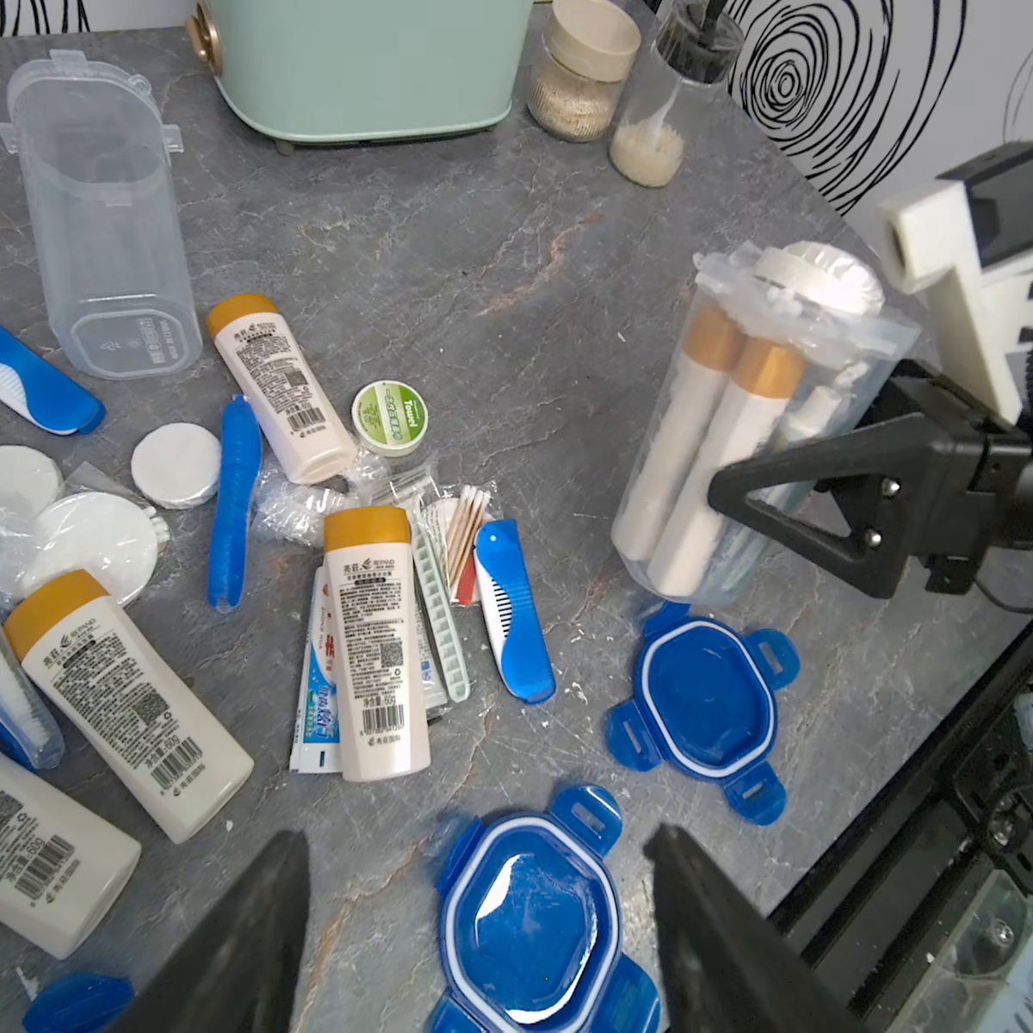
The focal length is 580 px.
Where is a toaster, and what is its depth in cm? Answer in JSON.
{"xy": [371, 71], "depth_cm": 39.8}
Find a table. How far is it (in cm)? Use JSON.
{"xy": [461, 225], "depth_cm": 44.7}
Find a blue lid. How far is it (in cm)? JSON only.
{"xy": [702, 707], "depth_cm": 32.7}
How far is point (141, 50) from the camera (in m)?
0.444
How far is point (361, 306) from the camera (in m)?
0.391
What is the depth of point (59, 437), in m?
0.306
